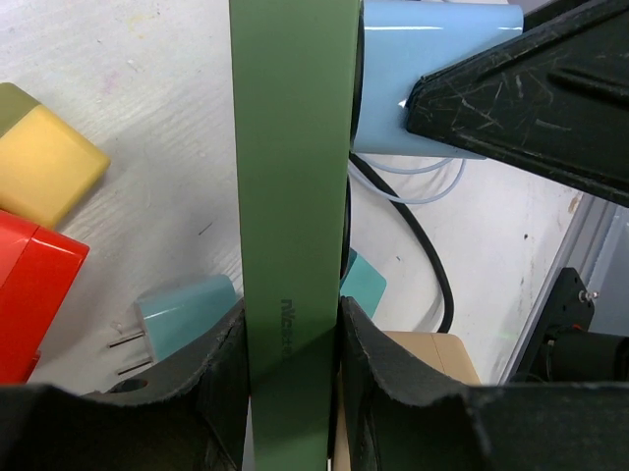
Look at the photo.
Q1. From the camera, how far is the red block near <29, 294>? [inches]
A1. 4.5 inches

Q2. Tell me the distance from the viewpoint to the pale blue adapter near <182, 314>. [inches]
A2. 6.6 inches

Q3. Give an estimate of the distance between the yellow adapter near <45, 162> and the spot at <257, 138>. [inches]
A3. 4.1 inches

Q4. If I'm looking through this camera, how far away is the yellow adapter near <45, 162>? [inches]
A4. 5.7 inches

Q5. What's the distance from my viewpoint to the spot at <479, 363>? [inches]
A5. 12.9 inches

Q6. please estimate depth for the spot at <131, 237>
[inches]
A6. 7.2 inches

